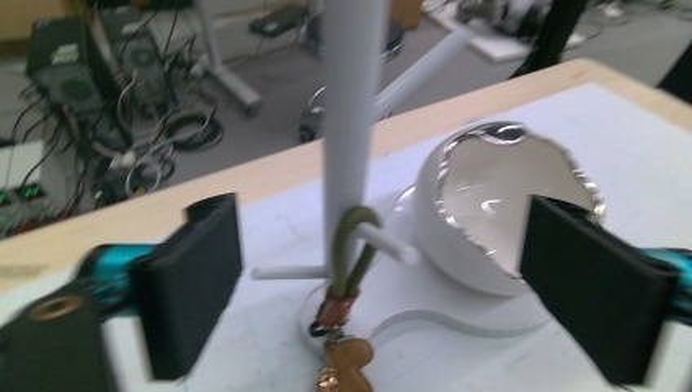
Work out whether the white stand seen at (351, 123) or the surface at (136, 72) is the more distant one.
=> the surface at (136, 72)
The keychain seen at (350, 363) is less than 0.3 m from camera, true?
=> yes
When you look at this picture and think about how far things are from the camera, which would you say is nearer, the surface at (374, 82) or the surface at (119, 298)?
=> the surface at (119, 298)
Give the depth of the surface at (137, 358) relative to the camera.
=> 0.253 m
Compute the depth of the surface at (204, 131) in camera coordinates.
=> 1.439 m
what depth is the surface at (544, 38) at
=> 1.284 m
